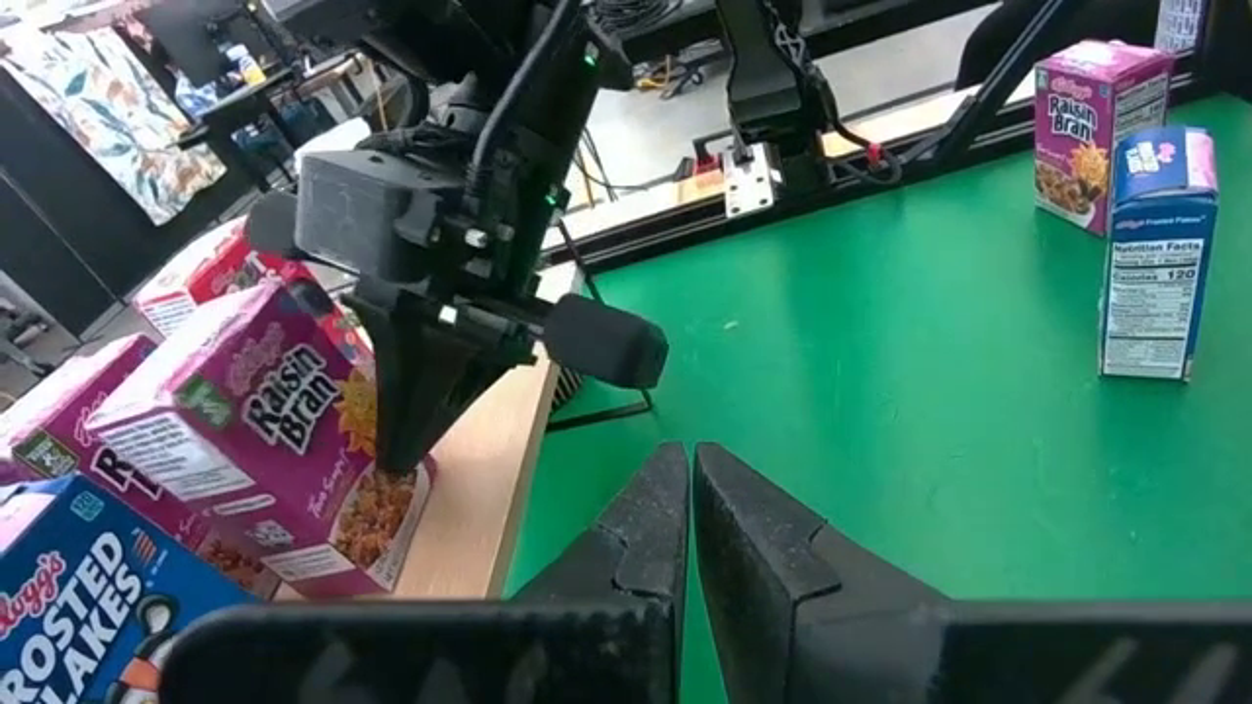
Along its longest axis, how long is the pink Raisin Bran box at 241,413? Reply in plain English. Roughly 12.8 cm at its longest.
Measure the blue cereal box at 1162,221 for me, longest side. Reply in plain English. 13.8 cm or so.
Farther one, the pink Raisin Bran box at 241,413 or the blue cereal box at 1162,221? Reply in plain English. The blue cereal box, I'd say.
